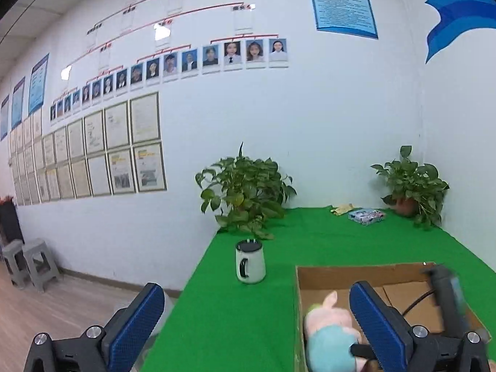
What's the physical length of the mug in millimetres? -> 143 mm
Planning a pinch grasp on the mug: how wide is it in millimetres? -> 88 mm
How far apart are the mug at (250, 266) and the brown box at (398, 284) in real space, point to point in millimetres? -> 490 mm
